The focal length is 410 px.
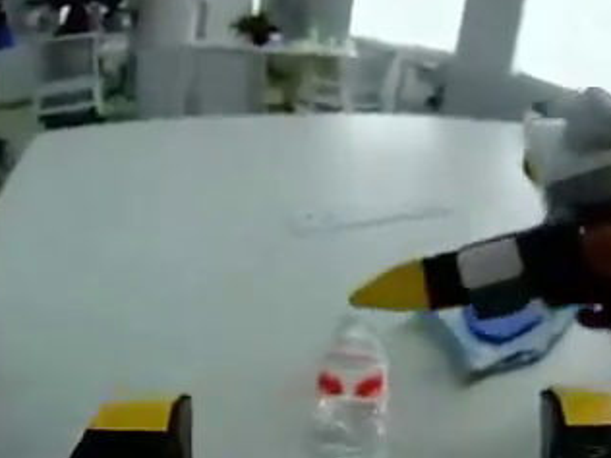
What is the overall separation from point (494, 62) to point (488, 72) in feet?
0.316

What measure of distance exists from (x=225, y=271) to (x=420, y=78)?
2.986 meters

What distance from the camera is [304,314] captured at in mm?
397

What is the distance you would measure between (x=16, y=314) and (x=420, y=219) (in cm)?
55.0

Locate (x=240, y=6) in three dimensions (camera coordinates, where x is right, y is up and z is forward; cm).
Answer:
(-96.3, 302.2, 501.6)

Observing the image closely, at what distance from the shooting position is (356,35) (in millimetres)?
4205

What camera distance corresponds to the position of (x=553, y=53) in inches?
88.63

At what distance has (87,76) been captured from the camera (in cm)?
225.7

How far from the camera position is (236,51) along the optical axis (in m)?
1.278

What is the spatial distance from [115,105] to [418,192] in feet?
8.294

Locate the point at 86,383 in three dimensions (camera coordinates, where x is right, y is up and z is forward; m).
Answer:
(-0.184, -0.125, 0.287)

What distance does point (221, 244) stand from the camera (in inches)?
19.40

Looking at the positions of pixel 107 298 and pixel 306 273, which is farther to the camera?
pixel 306 273

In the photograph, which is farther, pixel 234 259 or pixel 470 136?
pixel 470 136

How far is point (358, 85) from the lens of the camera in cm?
310.4

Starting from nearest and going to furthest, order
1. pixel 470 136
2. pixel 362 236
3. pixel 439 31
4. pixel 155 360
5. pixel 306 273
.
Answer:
pixel 155 360 → pixel 306 273 → pixel 362 236 → pixel 470 136 → pixel 439 31

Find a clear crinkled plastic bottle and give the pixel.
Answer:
(350, 414)

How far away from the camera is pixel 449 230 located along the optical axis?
57.8 cm

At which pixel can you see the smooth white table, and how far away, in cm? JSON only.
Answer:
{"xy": [180, 250], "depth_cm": 47.2}
